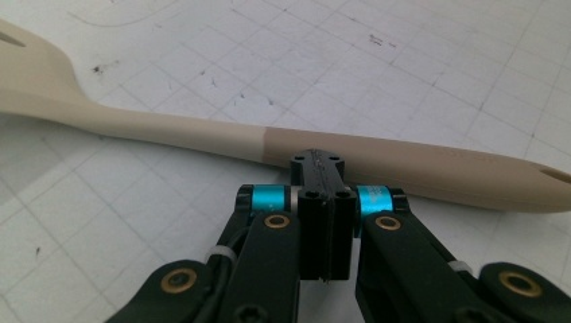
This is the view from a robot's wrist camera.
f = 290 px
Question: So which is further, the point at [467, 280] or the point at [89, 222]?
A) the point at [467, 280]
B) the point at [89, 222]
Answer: B)

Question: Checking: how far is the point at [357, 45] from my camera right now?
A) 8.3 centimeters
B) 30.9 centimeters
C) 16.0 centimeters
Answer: C)

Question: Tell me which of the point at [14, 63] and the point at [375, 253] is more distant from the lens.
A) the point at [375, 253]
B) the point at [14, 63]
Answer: B)

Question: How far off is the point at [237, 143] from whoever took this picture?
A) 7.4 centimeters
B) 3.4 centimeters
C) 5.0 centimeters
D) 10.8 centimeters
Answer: D)

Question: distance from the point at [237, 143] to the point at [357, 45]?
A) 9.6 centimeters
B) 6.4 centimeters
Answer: A)

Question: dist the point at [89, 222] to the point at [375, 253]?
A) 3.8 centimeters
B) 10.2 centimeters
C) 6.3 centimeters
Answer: B)

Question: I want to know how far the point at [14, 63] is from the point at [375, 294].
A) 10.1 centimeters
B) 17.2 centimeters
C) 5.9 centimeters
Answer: B)

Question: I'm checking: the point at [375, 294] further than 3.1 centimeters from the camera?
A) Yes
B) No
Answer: A)

